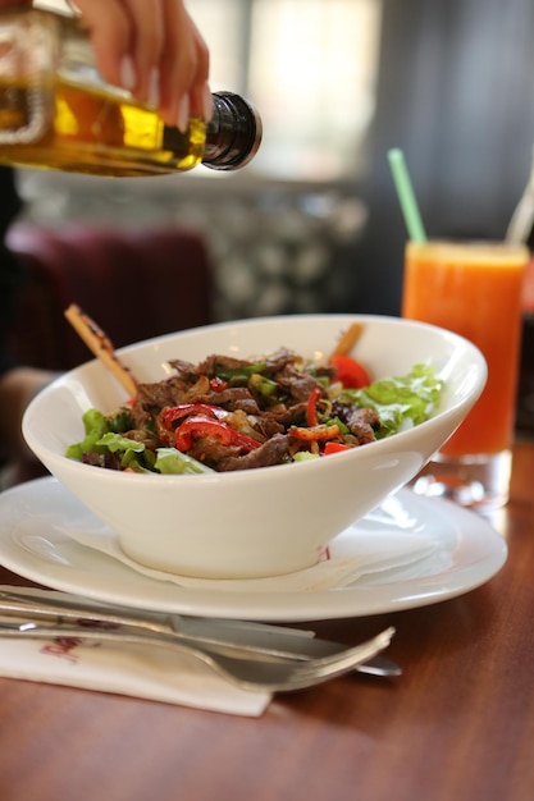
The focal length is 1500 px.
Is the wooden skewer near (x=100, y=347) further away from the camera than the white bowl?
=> Yes.
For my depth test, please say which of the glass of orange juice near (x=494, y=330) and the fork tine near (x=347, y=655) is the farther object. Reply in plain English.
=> The glass of orange juice, it's more distant.
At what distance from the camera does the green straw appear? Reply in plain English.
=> Maybe 904 mm.
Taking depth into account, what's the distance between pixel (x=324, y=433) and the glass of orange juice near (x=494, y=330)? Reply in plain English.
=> About 216 mm.
